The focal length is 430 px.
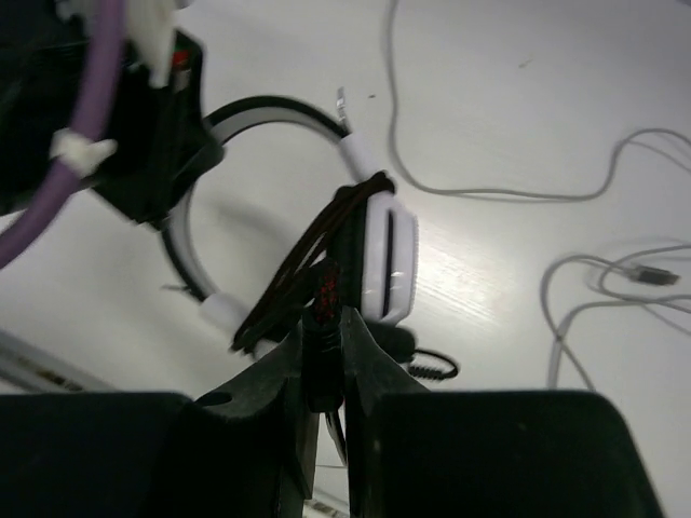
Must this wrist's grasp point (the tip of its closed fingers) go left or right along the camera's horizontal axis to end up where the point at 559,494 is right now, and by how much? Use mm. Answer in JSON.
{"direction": "right", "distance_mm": 20}

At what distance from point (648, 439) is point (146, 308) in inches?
19.96

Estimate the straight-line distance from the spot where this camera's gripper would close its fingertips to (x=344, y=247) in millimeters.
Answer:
108

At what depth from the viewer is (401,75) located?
47.4cm

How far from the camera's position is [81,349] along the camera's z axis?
0.386 meters

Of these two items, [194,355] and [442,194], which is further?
[442,194]

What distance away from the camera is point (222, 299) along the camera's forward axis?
0.900 feet

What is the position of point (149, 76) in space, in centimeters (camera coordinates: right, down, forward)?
(-8.3, -7.8, 17.7)

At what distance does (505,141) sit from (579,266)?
6.14 inches

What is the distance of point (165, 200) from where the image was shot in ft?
0.744

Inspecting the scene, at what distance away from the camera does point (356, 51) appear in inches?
18.69

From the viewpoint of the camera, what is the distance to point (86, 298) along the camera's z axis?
0.395 metres

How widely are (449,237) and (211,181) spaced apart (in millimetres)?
250

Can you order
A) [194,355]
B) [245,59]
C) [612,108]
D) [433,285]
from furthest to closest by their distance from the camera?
[612,108], [245,59], [433,285], [194,355]

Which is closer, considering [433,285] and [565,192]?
[433,285]

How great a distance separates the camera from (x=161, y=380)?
0.388m

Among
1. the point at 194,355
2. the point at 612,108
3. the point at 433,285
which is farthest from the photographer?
the point at 612,108

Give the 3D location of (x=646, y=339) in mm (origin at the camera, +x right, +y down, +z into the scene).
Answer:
(312, 81, 440)

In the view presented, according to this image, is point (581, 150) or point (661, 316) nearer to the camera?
point (661, 316)

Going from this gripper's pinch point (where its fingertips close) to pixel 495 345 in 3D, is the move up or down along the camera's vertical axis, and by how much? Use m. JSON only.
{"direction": "down", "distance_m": 0.064}

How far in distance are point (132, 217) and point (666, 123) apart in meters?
0.577

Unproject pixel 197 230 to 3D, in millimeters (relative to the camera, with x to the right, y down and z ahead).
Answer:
(-148, -31, 418)

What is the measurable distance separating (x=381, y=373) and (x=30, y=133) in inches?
6.06

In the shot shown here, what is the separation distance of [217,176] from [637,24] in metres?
0.539

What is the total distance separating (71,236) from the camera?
1.328ft

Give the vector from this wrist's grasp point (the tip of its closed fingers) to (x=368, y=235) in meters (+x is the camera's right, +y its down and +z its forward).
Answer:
(0.017, -0.035, 0.099)

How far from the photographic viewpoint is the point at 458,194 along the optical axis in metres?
0.453
